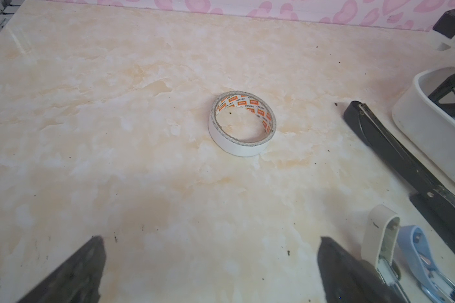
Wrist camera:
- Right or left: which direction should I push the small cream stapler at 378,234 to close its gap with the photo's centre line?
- Left
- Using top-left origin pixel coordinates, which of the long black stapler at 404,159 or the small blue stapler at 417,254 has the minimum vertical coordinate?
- The long black stapler
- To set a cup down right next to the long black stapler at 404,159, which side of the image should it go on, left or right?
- Right
